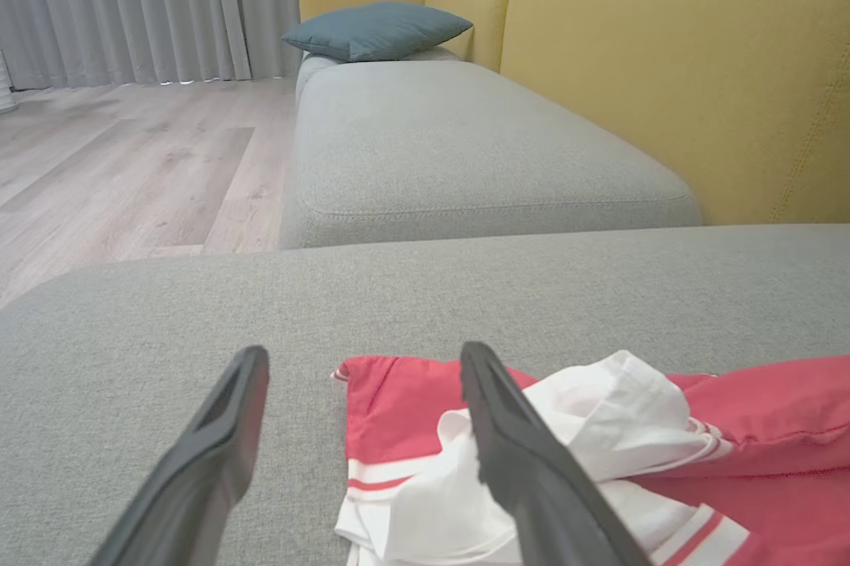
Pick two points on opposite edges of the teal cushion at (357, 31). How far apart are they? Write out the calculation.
Actual size ≈ 62.7 cm
Edges: (286, 34), (467, 28)
Apparent size = √((467 - 286)² + (34 - 28)²) = 181 px
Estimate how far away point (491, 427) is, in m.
0.082
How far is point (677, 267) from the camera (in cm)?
38.0
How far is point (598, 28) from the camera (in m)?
0.932
